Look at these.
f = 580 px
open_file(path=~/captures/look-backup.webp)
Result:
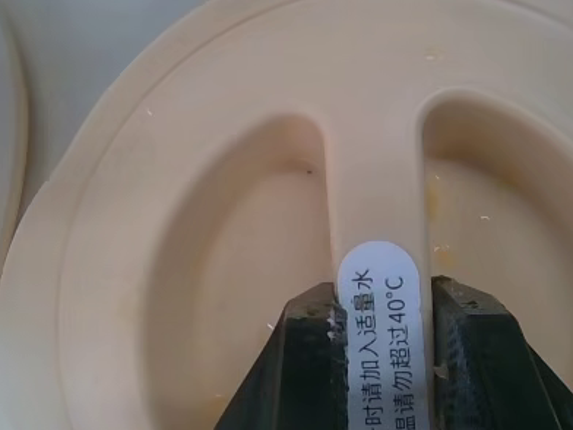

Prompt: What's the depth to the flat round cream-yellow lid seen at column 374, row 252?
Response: 3.5 inches.

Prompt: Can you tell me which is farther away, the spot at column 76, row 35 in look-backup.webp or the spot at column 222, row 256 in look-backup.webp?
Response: The spot at column 76, row 35 in look-backup.webp.

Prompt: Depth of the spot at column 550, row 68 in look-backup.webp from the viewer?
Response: 4.0 inches.

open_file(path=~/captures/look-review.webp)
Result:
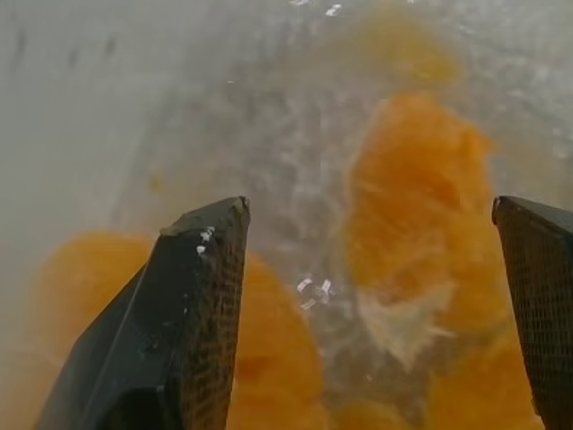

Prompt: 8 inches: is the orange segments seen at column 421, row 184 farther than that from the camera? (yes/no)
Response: No.

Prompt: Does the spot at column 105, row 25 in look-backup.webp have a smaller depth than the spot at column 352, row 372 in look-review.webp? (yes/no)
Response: No.

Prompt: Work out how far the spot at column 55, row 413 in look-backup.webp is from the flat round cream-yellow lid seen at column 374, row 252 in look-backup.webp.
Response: 2.6 inches.

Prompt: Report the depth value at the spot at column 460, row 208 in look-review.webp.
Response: 4.7 inches.

